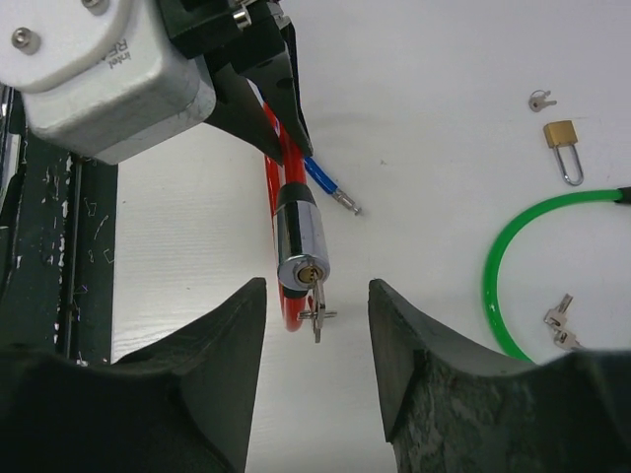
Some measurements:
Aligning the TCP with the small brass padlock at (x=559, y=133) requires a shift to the right.
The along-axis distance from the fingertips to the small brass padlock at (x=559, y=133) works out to 10.9 in.
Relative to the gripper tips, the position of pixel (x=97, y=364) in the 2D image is lower.
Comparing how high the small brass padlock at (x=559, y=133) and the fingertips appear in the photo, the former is higher.
